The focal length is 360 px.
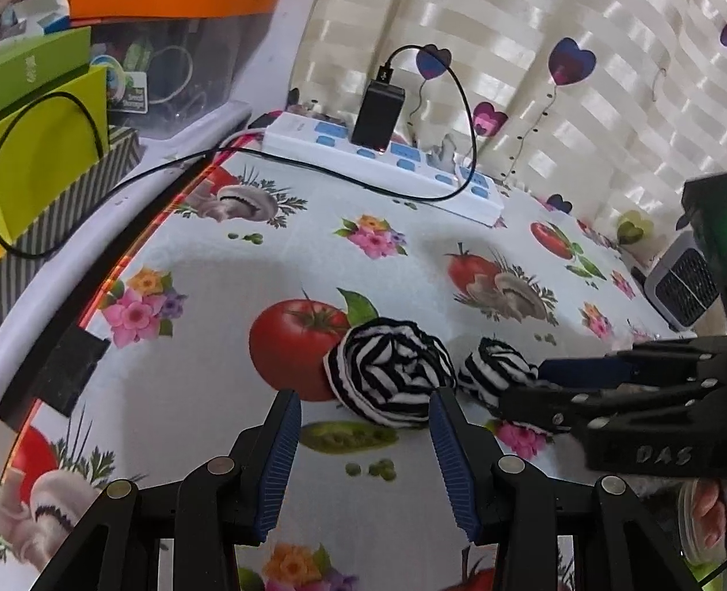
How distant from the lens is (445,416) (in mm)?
100

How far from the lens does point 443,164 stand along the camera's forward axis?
14.11 inches

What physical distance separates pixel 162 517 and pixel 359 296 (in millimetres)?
186

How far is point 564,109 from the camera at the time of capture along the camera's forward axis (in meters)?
0.353

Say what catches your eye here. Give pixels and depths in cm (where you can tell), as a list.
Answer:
- white power strip (381, 156): 33.7 cm
- small heater (680, 289)

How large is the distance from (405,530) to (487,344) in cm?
11.8

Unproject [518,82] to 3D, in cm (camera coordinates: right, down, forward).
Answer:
(19.3, -26.6, 35.3)

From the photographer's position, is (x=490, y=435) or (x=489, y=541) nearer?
(x=489, y=541)

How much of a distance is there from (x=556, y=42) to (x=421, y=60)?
17.1 centimetres

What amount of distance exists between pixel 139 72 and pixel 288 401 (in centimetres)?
36.4

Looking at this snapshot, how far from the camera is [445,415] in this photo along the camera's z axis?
0.330 ft

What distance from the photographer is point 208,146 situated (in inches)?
13.09

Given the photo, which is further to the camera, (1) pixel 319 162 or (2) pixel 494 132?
(2) pixel 494 132

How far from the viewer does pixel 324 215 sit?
0.927ft

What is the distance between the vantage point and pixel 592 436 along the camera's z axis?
0.326 ft

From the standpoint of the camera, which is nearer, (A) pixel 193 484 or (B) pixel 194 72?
(A) pixel 193 484

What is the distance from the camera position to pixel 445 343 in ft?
0.752

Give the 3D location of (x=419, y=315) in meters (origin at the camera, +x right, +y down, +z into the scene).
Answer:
(0.038, 0.013, 0.239)
